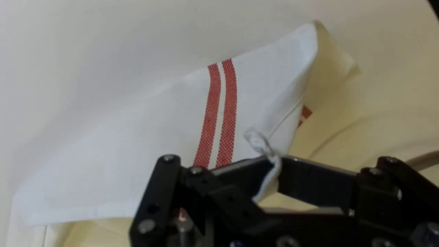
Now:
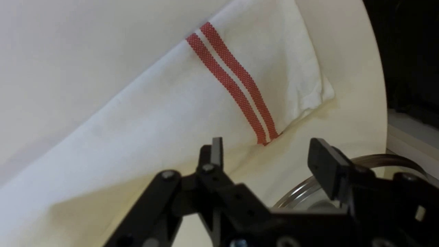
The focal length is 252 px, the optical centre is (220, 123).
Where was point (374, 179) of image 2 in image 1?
on the gripper
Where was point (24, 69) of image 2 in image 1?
[148, 87]
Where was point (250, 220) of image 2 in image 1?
on the gripper
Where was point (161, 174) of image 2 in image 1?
on the gripper
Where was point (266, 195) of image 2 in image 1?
hidden
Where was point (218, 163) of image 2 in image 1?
on the gripper
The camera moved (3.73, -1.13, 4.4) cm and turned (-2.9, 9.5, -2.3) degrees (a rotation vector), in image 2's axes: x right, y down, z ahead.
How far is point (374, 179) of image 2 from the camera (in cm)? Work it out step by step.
In image 1: it moves with the camera, so can't triangulate
Depth ≈ 11.8 cm
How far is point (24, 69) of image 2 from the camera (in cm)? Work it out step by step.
In image 1: (148, 87)
Lens distortion: small
Without the rotation = (148, 87) rotated by (2.9, -9.5, 2.3) degrees = (101, 67)
Parallax in x = 101 − 24 = 77 px
Pixels from centre = 101 − 220 = -119 px
Depth = (focal length × move right − pixels from centre × move ahead) ÷ parallax = (252 × 3.73 − (-119) × 4.4) ÷ 77 = (939.96 − (-523.6)) ÷ 77 = 1463.56 ÷ 77 = 19.0 cm
